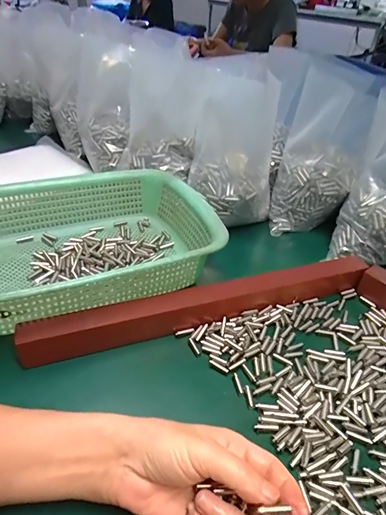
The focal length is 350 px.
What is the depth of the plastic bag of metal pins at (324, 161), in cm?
53.8
